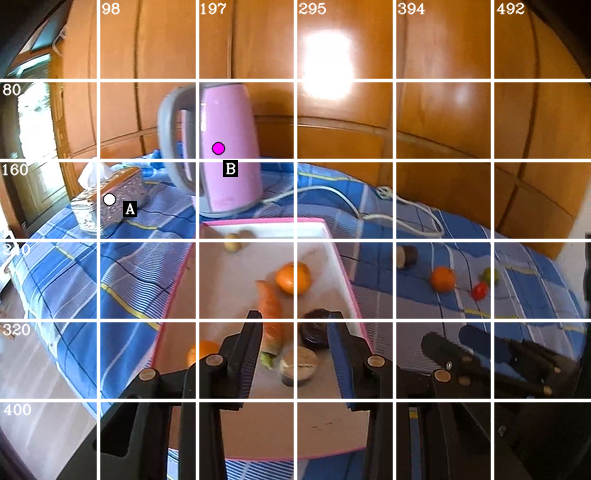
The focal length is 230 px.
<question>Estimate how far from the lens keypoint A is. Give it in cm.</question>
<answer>34</answer>
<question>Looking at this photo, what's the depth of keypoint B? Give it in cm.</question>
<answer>31</answer>
